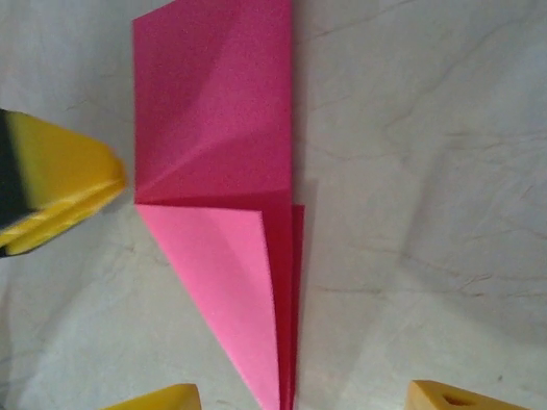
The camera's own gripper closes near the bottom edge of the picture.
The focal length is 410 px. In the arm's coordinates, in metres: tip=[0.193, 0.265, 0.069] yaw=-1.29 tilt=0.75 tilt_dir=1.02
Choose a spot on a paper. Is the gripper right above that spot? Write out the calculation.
Paper: pixel (210, 57)
Going straight down, the gripper lands at: (392, 359)
Gap right in the picture ≈ -0.077 m
Gap up in the picture ≈ 0.130 m
Picture right, in the arm's axes = (cos(yaw), sin(yaw)) = (cos(-1.29), sin(-1.29)) = (0.277, -0.961)
Picture up, in the arm's axes = (-sin(yaw), cos(yaw)) = (0.961, 0.277)
Move = gap right × picture right + gap up × picture up = -0.077 × (0.277, -0.961) + 0.130 × (0.961, 0.277) = (0.104, 0.110) m
Goal = tip + move = (0.193, 0.265) + (0.104, 0.110) = (0.297, 0.375) m
Length of the move = √(0.104² + 0.110²) = 0.151 m
Lined up (within 0.02 m)? 0.151 ≥ 0.02, so no
